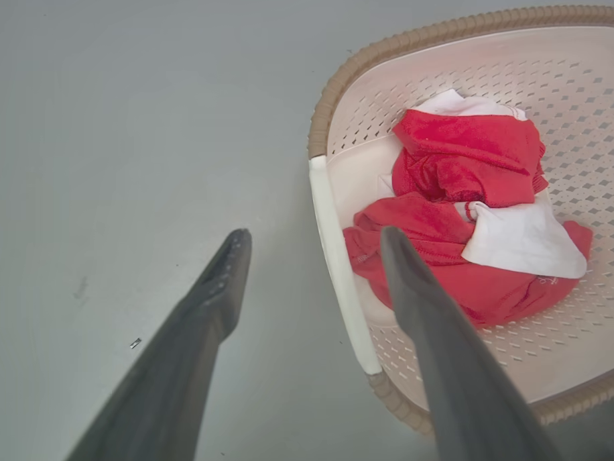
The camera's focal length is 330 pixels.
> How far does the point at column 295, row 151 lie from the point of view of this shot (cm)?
That's 35.3 cm.
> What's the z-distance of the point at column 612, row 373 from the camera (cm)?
About 19.4 cm from the camera.
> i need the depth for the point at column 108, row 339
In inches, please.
Around 12.9 in.
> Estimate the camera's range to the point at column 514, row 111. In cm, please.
I'd say 31.6 cm.
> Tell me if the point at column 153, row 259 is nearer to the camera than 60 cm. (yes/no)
yes
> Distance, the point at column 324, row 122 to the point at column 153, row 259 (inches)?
They're about 9.3 in apart.
